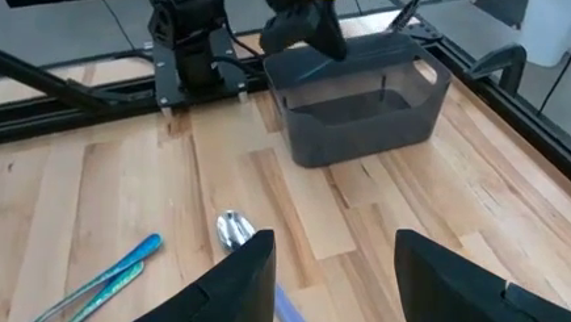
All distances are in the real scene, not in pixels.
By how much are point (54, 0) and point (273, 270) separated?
1.04m

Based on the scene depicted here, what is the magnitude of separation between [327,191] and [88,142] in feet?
1.06

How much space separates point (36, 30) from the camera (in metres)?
2.79

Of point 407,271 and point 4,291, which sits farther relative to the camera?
point 4,291

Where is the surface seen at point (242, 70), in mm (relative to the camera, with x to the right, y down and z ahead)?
(-63, -133, 634)

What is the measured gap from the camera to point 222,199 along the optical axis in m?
0.47

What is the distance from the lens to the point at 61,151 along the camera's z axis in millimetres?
554

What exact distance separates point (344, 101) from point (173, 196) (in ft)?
0.86

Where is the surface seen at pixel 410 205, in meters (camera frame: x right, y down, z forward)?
(0.130, 0.047, 0.439)

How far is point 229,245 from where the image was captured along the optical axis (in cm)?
40.6

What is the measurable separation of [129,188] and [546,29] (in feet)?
7.46

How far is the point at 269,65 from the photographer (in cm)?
54.2

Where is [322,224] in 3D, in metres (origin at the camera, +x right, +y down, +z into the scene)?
(0.037, 0.064, 0.430)

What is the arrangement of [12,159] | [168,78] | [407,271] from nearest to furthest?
[407,271] < [12,159] < [168,78]

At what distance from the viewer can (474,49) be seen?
2304 mm

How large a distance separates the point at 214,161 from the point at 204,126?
0.240 feet

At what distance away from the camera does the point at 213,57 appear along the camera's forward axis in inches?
23.64

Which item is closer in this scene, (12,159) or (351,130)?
(351,130)

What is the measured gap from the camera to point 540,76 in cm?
208.2

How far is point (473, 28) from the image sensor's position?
8.175 ft

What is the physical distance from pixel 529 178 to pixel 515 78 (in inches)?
8.38

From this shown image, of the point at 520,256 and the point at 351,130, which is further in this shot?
the point at 351,130

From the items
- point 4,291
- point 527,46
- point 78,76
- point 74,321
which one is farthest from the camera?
point 527,46
